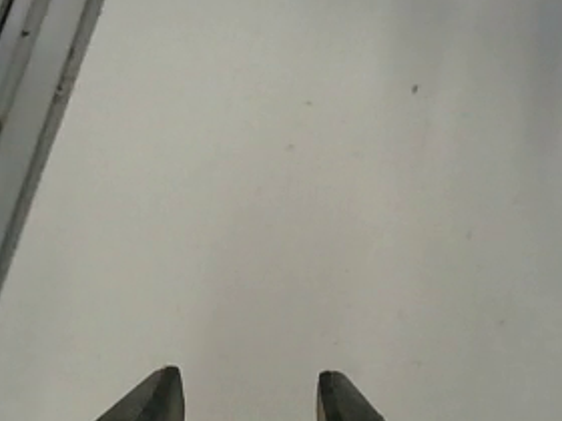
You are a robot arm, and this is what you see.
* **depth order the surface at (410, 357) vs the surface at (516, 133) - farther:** The surface at (516, 133).
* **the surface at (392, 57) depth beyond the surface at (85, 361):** 13.2 cm.
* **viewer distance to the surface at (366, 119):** 52.4 cm.
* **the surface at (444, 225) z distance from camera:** 51.7 cm.
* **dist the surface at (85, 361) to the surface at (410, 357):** 19.5 cm.
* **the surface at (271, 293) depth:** 46.2 cm.
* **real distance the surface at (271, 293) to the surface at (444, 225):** 13.1 cm.
